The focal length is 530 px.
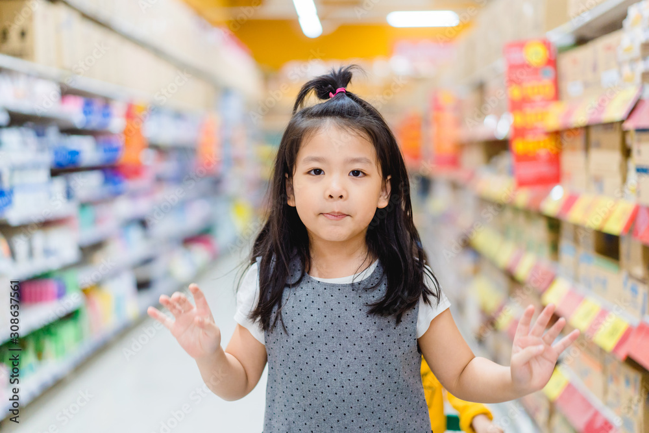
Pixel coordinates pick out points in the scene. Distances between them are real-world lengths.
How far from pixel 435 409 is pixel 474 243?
3.04 meters

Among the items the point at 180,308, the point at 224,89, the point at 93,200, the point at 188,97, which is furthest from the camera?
the point at 224,89

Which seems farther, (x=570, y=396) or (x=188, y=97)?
(x=188, y=97)

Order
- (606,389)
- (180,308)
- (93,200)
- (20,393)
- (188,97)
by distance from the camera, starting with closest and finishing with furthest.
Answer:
1. (180,308)
2. (606,389)
3. (20,393)
4. (93,200)
5. (188,97)

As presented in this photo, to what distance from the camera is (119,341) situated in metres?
4.41

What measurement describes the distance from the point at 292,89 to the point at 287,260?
36.7ft

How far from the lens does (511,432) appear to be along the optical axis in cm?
273

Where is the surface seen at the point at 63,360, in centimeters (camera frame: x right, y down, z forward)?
(-167, 92, 339)

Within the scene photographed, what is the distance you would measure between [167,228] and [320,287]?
4.86m

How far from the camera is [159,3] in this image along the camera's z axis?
5.46 meters

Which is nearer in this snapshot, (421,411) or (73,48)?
(421,411)

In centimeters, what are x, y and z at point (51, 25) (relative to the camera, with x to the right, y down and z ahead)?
(-170, -119, 331)

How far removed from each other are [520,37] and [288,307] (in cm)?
265

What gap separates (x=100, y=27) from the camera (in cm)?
436

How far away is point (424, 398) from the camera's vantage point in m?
1.28

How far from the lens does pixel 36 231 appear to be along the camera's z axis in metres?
3.26

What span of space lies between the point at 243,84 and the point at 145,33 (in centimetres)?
503

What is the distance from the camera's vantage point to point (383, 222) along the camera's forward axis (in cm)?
135

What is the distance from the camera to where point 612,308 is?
202 cm

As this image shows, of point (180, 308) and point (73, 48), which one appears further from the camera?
point (73, 48)

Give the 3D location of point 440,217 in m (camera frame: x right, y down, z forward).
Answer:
(1.45, 0.02, 6.61)

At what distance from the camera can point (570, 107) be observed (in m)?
2.39

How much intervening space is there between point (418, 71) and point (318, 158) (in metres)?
10.0
